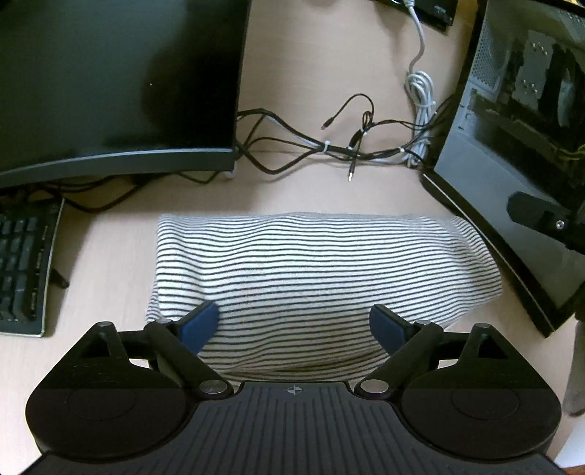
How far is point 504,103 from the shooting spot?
11.52 inches

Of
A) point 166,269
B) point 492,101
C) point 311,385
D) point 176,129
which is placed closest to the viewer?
point 311,385

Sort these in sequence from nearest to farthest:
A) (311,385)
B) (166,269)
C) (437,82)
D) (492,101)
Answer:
(311,385)
(166,269)
(492,101)
(437,82)

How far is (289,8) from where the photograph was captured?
27.4cm

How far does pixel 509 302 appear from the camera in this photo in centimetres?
26.7

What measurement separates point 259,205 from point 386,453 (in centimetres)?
30.2

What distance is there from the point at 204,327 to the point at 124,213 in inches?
8.79

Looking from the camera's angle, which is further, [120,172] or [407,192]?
[407,192]

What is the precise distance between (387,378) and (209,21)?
0.680 feet

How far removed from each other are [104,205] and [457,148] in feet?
1.697

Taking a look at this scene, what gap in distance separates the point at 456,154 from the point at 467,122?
6.0cm

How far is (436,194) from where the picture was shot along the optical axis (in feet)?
1.395

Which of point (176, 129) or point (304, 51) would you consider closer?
point (176, 129)

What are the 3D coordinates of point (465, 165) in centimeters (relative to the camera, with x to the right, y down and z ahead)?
(27.3, -12.2, 35.9)

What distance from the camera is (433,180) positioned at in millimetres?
428

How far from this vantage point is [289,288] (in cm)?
15.0

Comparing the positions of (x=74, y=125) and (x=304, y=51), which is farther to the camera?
(x=304, y=51)

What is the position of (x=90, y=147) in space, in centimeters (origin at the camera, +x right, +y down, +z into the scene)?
(-15.0, -7.0, 15.3)

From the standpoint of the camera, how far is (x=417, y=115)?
0.426 meters

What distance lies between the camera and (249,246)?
156mm

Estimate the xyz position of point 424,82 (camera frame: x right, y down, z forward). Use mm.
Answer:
(219, -266, 359)

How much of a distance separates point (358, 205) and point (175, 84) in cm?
27.5

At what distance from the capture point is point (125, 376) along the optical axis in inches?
2.22
